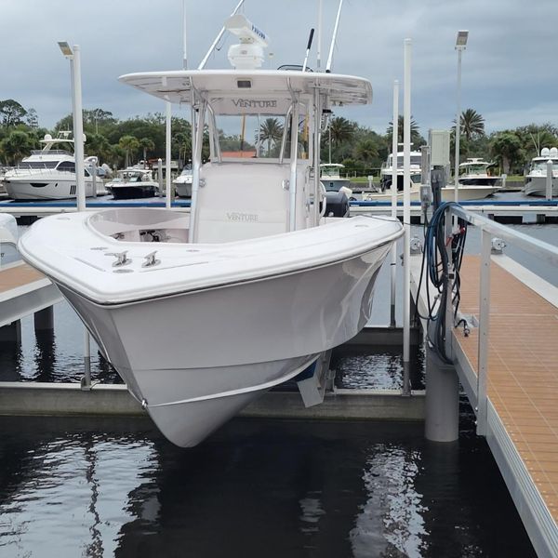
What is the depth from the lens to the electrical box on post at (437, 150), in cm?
714.1
